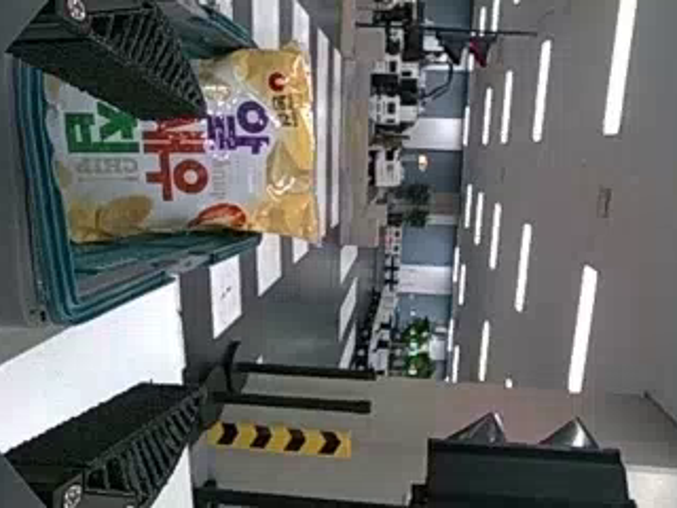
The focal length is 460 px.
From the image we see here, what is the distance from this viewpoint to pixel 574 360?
13.436 feet

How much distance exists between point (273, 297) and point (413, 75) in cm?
711.4

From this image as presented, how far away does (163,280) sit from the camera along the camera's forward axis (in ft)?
1.05

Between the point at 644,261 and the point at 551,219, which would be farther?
the point at 551,219

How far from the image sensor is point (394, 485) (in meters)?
2.48

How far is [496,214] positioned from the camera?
847.5cm

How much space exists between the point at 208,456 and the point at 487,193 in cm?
830.0

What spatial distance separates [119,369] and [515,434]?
2.49m

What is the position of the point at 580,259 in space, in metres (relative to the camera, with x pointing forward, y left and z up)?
(4.218, -2.327, -0.051)

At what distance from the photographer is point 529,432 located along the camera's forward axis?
2.53m

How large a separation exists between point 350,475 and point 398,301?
992.4 centimetres

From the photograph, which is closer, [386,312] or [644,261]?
[644,261]

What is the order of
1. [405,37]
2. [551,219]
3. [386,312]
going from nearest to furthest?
1. [551,219]
2. [405,37]
3. [386,312]

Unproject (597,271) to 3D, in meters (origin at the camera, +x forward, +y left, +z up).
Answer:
(3.799, -2.251, -0.156)

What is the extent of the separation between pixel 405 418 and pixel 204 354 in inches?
47.21

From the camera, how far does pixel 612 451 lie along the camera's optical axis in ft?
5.26

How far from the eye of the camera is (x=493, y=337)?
7971mm

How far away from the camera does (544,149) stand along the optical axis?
560.7 cm

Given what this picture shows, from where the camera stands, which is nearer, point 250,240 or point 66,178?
point 66,178

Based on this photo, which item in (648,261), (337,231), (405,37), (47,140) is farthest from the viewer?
(405,37)

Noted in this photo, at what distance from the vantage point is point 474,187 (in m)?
10.83

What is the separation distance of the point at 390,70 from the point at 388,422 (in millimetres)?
7396

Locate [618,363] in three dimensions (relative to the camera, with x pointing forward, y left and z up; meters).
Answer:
(3.306, -2.130, -0.831)
